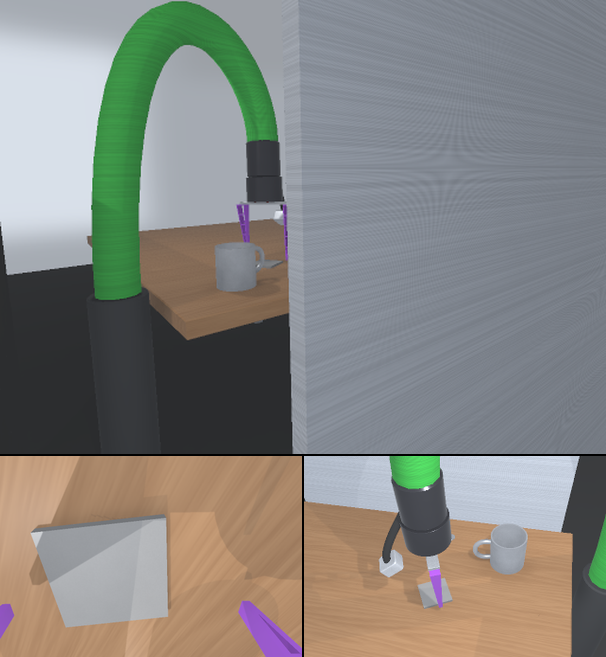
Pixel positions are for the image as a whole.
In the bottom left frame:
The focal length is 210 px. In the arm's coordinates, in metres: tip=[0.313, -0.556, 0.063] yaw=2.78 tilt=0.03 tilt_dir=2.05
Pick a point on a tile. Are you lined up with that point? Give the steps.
Tile: at (106, 569)
Going straight down, the gripper lands at: (127, 590)
Gap right in the picture: about -0.010 m
Gap up in the picture: about 0.013 m
Picture right, in the arm's axes = (cos(yaw), sin(yaw)) = (cos(2.78), sin(2.78)) = (-0.935, 0.354)
Picture up, in the arm's axes = (-sin(yaw), cos(yaw)) = (-0.354, -0.935)
Move = gap right * picture right + gap up * picture up = -0.010 * (-0.935, 0.354) + 0.013 * (-0.354, -0.935) = (0.005, -0.016) m
Goal = tip + move = (0.313, -0.556) + (0.005, -0.016) = (0.318, -0.572) m
Distance to move = sqrt(0.005^2 + (-0.016)^2) = 0.017 m
Lined up (within 0.02 m)? 0.017 < 0.02, so yes
